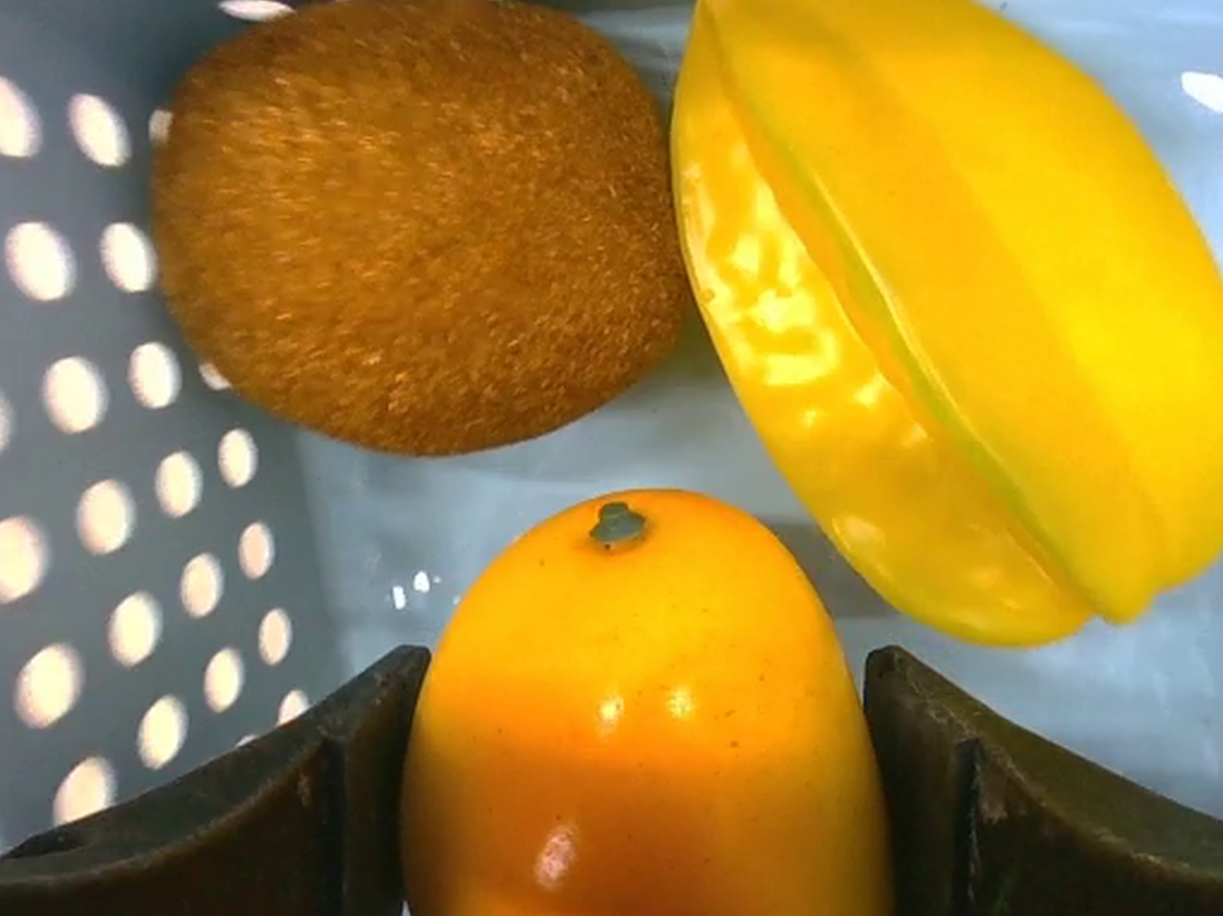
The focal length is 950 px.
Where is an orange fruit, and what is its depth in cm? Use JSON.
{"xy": [646, 826], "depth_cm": 9.7}
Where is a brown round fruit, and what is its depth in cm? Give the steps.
Position in the image: (416, 238)
Opposite edges: (160, 262), (668, 185)
Size in pixels = sqrt((668 - 160)^2 + (262 - 185)^2) = 514 px
Real size ≈ 6.0 cm
Distance from the camera = focal length * real size / size in pixels = 950 * 6.0 / 514 = 11.1 cm
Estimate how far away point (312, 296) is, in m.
0.107
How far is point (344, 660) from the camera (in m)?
0.164
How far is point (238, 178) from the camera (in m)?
0.104
